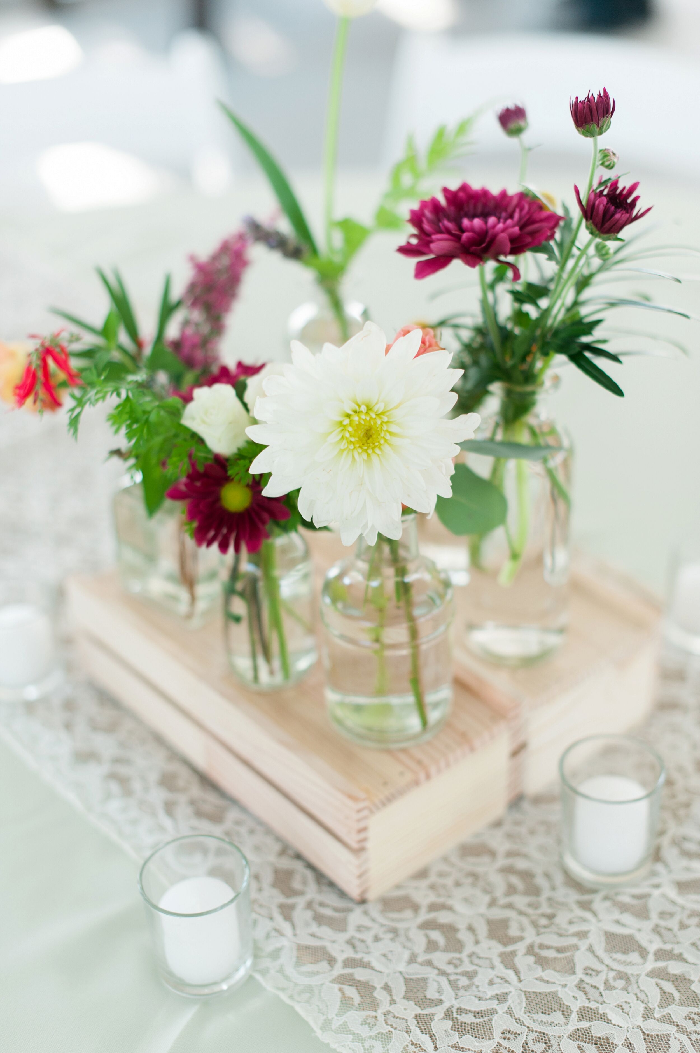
the glass votive candle holder at (198, 914)_width ... 47 mm
gripper opening for the green flower stem at (334, 125) ... 8 mm
max dimension of the white pillar candle at (200, 934) ... 50 mm
the white pillar candle at (200, 934) real width ... 35 mm
width of the clear glass bud vase at (526, 534) in scene ... 52 mm
the clear glass bud vase at (526, 534) size along longest axis ... 146 mm
